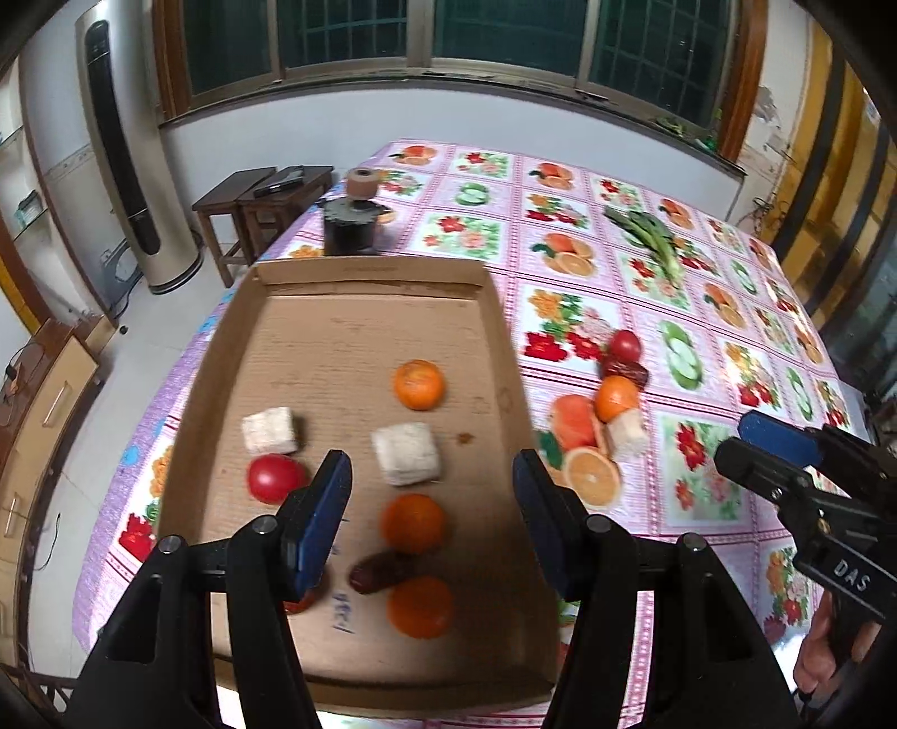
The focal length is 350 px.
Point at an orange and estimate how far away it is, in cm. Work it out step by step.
Pixel: (419, 383)
Opposite edges: (393, 384), (445, 384)
Span in the image = 445 - 393 = 52 px
True span ~ 3.3 cm
Depth = focal length * true span / span in the image = 350 * 3.3 / 52 = 22.2 cm
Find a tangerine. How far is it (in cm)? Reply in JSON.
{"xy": [412, 522], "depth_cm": 16.0}
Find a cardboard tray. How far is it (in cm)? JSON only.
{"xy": [315, 337], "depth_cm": 26.2}
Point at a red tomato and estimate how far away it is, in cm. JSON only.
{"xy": [272, 474], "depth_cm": 16.7}
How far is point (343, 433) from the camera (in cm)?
21.4
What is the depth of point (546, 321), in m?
0.297
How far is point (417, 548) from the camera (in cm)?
15.7
